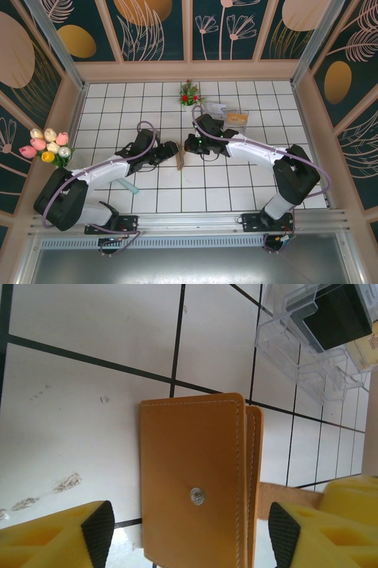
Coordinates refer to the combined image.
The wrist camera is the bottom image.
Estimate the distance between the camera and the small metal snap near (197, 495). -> Approx. 12.6 centimeters.
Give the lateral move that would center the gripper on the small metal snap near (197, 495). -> Right 0.4 centimeters.
